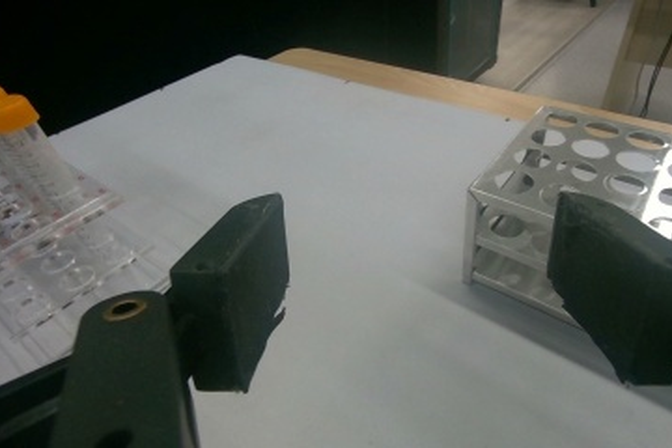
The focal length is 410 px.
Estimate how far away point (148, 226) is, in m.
0.309
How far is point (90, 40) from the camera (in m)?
0.825
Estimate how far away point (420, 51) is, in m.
1.486
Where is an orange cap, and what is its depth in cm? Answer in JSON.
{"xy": [15, 112], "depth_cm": 21.2}
